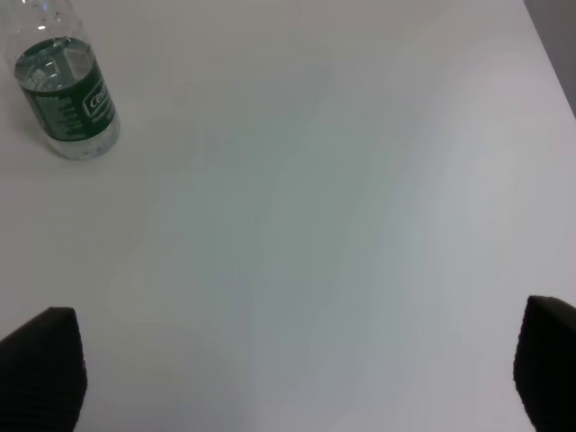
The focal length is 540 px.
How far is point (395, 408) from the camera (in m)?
0.33
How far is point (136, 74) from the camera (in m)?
0.50
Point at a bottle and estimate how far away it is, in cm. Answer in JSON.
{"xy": [47, 51], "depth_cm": 37.1}
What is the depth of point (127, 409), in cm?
32.8
